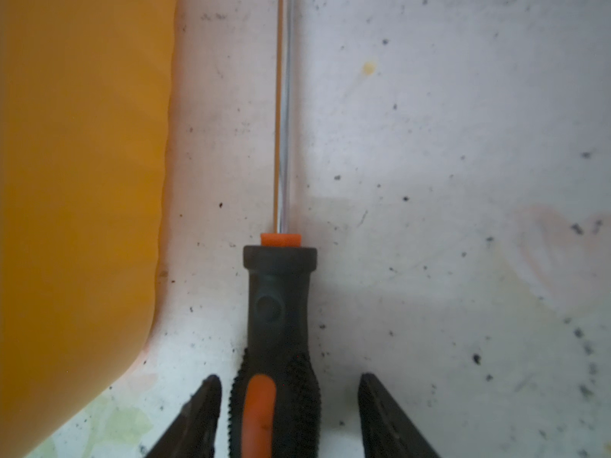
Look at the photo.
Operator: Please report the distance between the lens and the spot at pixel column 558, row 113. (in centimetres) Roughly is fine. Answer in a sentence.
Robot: From where the picture was taken, the spot at pixel column 558, row 113 is about 9 cm away.
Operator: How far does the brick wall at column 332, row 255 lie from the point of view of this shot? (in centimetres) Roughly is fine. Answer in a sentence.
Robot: This image doesn't seem to have a brick wall in it.
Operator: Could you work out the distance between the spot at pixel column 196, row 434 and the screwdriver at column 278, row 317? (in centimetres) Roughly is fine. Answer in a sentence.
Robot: distance from the spot at pixel column 196, row 434 to the screwdriver at column 278, row 317 is roughly 4 cm
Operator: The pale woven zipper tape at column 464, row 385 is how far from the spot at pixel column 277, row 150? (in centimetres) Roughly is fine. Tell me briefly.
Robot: This photo doesn't show any pale woven zipper tape.
